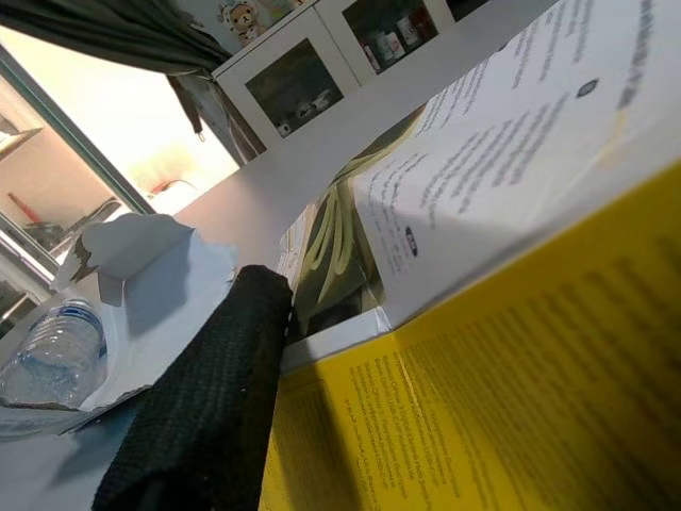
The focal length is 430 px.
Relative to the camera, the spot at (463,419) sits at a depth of 2.6 in.
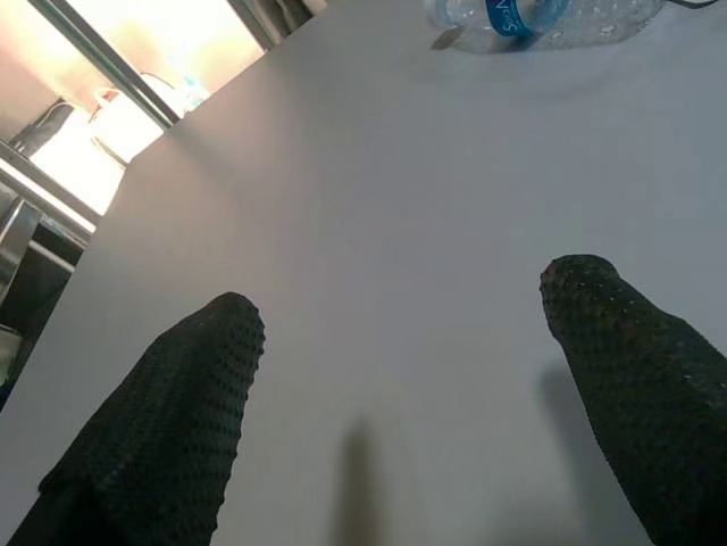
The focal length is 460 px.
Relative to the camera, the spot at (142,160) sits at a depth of 26.6 in.
